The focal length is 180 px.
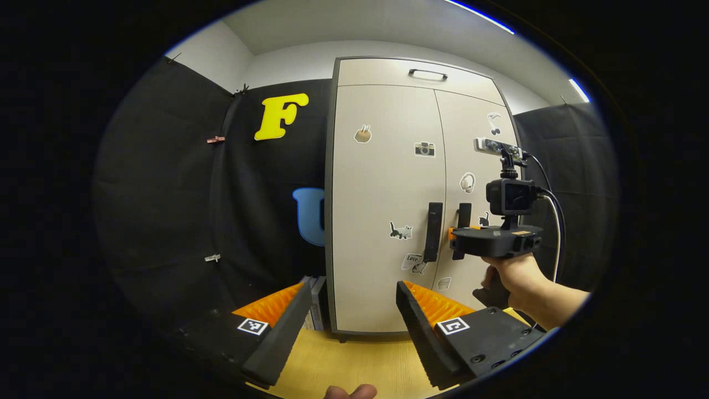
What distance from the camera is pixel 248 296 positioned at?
80.3cm

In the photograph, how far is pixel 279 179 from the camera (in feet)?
2.59

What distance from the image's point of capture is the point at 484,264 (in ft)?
1.22

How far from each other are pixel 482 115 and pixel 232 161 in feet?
3.47

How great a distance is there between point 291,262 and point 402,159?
2.544ft

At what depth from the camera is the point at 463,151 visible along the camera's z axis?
36.2 centimetres

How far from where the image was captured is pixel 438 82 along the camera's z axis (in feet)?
1.17

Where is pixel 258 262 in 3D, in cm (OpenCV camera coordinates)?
(-54.1, 36.9, 81.6)

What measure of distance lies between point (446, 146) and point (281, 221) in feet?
2.53

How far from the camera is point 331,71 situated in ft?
2.66

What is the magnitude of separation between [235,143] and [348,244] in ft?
2.74

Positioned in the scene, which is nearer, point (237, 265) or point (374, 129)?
point (374, 129)

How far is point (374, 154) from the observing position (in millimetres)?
381

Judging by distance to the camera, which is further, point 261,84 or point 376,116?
point 261,84

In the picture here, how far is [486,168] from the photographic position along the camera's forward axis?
358mm

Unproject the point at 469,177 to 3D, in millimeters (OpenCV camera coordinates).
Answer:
(266, -69, 365)

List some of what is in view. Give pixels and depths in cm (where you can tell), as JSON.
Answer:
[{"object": "floor", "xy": [354, 360]}, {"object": "pale double-door shoe cabinet", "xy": [388, 183], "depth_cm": 38.3}, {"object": "bar handle", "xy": [427, 72]}]

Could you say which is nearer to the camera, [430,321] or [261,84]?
[430,321]
